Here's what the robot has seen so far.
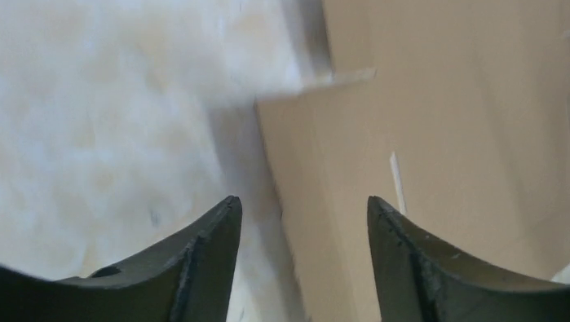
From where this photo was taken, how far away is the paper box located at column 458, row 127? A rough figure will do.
29 centimeters
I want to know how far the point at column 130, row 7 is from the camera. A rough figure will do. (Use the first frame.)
18 centimeters
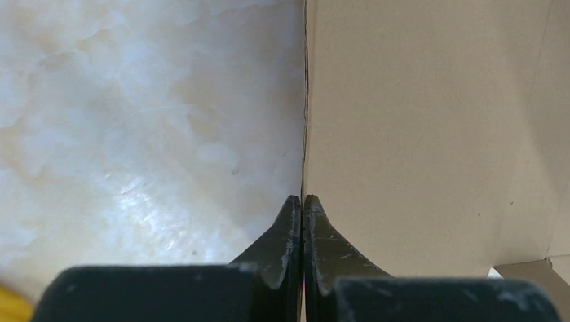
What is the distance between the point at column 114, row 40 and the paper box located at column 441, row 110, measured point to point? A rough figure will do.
21 centimeters
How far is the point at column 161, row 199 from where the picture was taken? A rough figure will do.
23 centimeters
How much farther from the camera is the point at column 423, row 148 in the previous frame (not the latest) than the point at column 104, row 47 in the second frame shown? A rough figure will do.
8 centimeters
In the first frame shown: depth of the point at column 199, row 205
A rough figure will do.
20 centimeters
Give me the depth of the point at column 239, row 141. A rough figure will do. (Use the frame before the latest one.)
21 centimeters
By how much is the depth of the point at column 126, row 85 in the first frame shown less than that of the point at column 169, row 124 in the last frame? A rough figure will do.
3 centimeters
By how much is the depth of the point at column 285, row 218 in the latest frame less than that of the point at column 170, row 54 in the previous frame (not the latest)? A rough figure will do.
8 centimeters
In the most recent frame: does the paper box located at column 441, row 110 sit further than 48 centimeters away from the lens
no
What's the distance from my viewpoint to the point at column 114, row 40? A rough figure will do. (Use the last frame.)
20 centimeters
